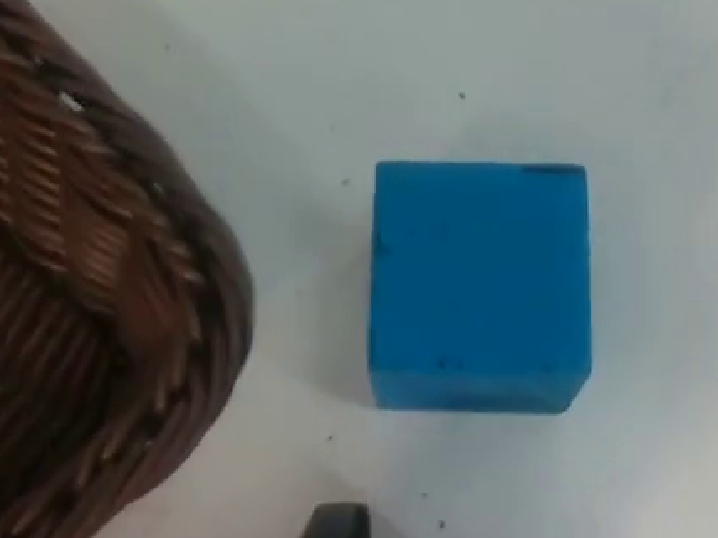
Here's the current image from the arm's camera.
1. Report the depth value at the blue cube at column 480, row 287.
9 inches
2. Is the spot at pixel column 623, row 352 less than 5 inches from the camera? Yes or no?
no
3. How far back from the lens is the spot at pixel column 245, row 317?
8 inches
